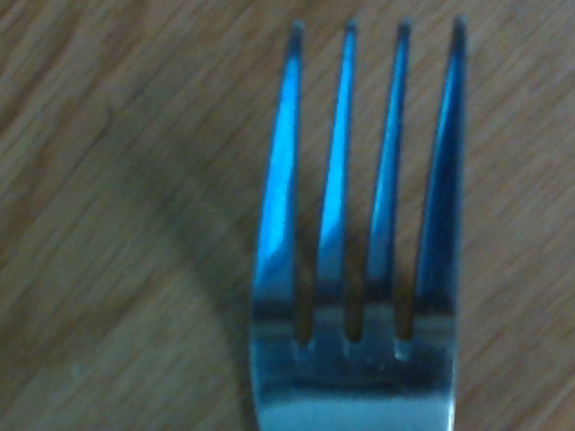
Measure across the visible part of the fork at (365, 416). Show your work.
Actual size ≈ 2.5 cm
Edges: (256, 412), (451, 420)
Size in the image = sqrt((451 - 256)^2 + (420 - 412)^2) = 195 px
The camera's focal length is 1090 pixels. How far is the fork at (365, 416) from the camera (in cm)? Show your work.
Depth = focal length * actual size / size in the image = 1090 * 2.5 / 195 = 14.0 cm
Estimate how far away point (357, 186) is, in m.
0.147
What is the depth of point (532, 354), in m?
0.146
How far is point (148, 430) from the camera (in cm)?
14.5
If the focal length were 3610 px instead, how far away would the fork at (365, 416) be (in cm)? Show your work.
Depth = focal length * actual size / size in the image = 3610 * 2.5 / 195 = 46.3 cm
